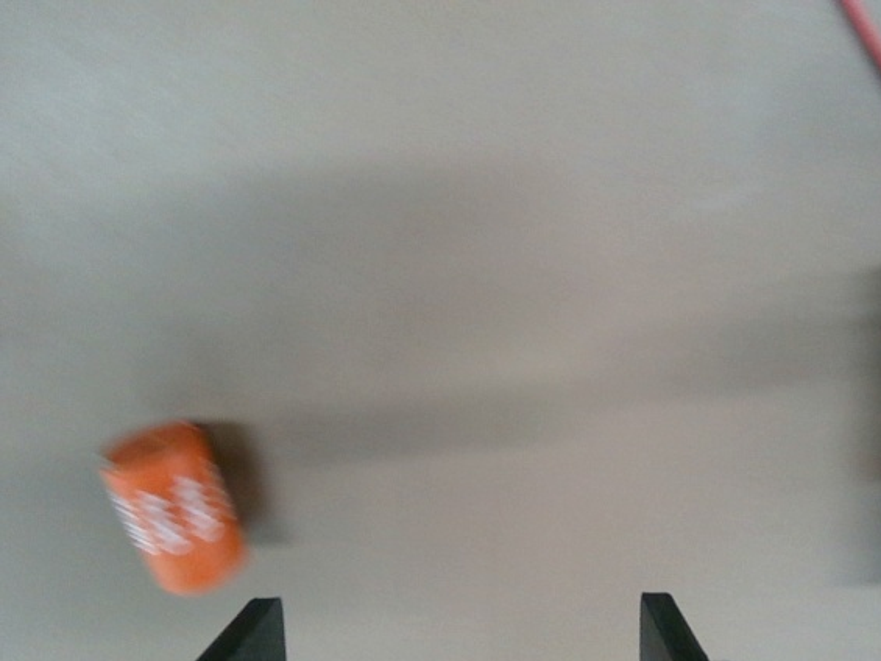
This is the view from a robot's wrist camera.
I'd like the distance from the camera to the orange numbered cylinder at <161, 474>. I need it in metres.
Its depth is about 0.289 m.
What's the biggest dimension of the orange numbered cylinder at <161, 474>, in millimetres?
90 mm.
